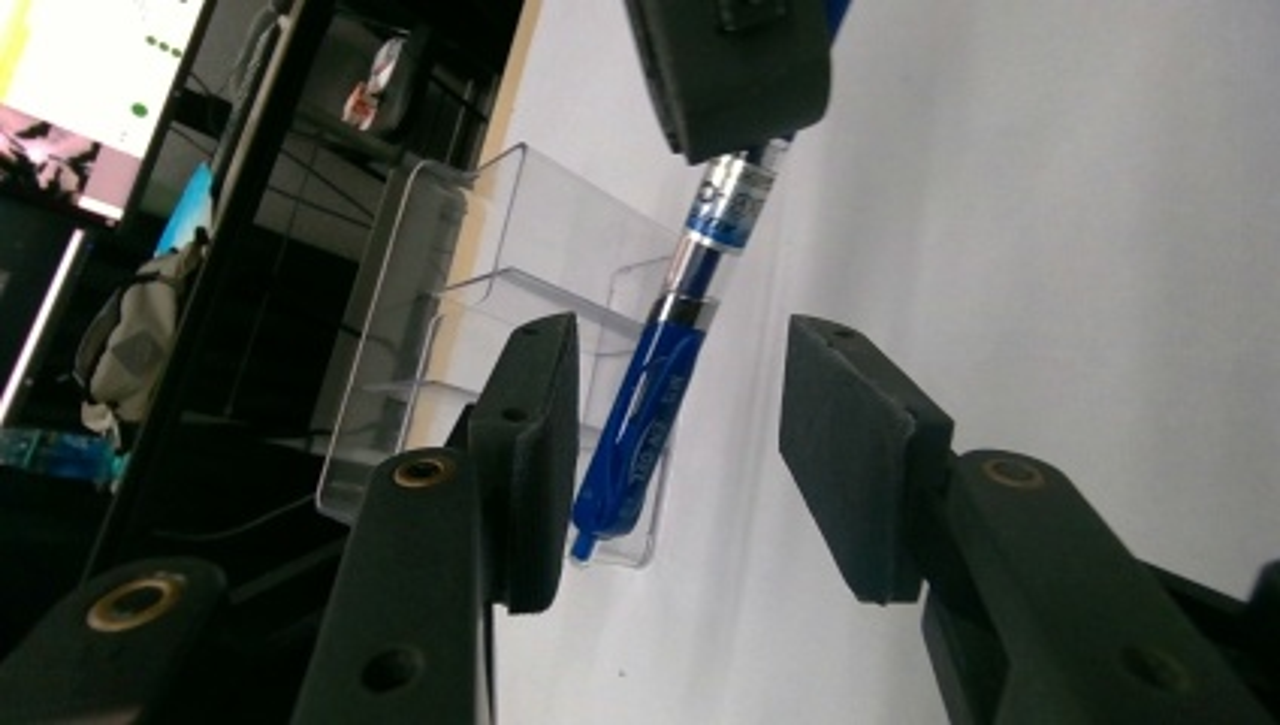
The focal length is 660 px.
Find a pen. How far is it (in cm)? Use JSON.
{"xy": [741, 173], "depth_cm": 10.9}
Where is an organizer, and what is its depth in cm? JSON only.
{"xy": [517, 249], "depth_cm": 20.5}
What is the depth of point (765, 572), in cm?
19.9
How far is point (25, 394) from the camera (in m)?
1.236
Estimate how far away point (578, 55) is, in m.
0.411
